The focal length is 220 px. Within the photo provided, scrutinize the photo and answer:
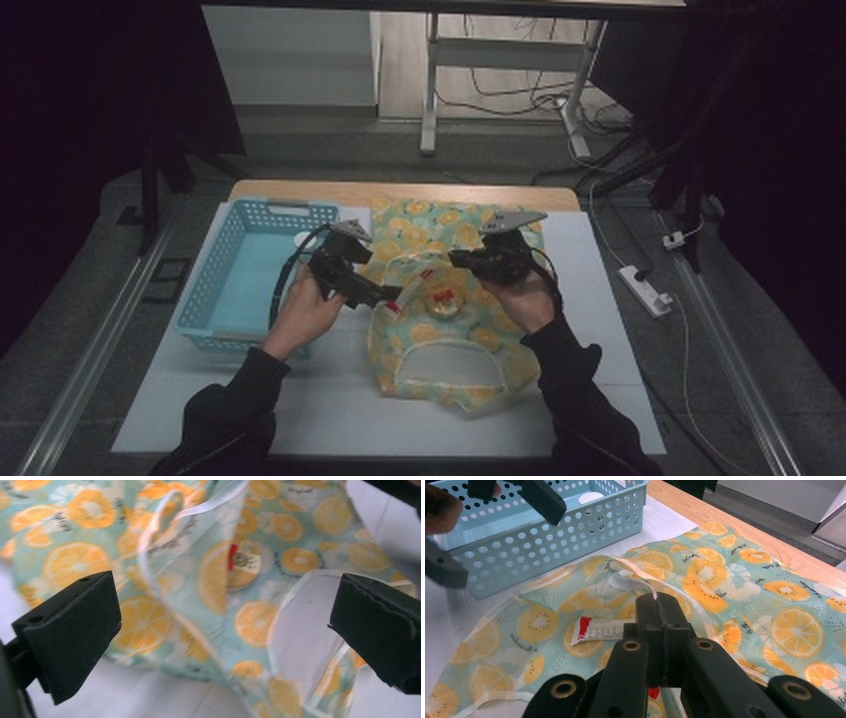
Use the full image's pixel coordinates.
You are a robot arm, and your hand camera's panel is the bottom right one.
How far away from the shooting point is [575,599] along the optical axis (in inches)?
9.33

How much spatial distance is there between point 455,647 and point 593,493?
370 millimetres

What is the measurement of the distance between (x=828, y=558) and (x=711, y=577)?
140.1 centimetres

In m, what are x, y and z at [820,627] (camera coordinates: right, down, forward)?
(0.184, 0.028, 0.212)

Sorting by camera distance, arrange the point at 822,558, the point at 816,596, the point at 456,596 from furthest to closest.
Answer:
the point at 822,558 → the point at 456,596 → the point at 816,596

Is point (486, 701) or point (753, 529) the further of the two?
point (753, 529)

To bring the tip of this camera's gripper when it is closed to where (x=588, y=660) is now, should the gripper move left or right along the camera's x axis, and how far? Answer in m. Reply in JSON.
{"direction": "left", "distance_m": 0.058}

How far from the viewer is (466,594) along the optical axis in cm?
29.6

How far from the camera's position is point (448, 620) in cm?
27.1

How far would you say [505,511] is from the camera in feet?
1.35

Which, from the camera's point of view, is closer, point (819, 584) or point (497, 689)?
point (497, 689)

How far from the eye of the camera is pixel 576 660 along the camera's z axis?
0.23 meters

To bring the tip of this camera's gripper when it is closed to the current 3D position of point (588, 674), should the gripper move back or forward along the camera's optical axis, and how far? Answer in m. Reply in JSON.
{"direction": "forward", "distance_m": 0.103}

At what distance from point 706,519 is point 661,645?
399mm

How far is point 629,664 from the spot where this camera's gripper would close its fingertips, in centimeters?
5.3

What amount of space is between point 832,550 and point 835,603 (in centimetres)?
141.7

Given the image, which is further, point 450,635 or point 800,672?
point 450,635

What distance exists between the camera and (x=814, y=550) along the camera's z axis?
1.26 metres

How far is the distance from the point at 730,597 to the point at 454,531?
42.9 centimetres

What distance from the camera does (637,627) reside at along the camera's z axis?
85 mm

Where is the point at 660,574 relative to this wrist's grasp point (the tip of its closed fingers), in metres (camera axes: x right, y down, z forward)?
(0.021, -0.035, 0.142)

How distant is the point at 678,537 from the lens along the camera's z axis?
1.057 feet

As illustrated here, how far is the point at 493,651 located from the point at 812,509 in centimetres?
171.2

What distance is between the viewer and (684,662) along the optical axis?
0.08m

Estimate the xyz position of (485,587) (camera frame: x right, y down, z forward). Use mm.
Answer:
(-197, -15, 281)

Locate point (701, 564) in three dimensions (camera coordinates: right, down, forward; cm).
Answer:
(7.9, -4.0, 25.7)

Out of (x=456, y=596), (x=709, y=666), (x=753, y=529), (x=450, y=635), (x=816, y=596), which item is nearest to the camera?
(x=709, y=666)
